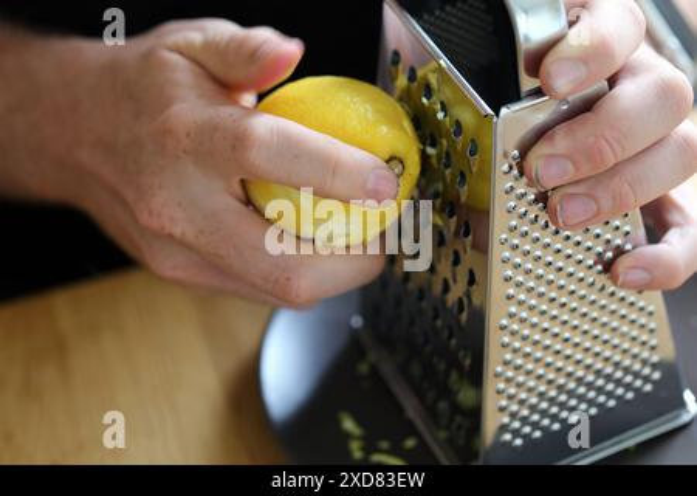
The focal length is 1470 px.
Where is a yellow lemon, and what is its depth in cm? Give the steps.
Pixel: (353, 129)
Opposite edges: (327, 245), (353, 79)
Span in the image = sqrt((353 - 327)**2 + (245 - 79)**2) = 168 px
Physical span ~ 6.2 cm
Depth = focal length * physical span / span in the image = 1470 * 6.2 / 168 = 54.2 cm
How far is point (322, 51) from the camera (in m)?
0.727
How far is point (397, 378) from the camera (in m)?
0.633
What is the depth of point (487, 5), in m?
0.503
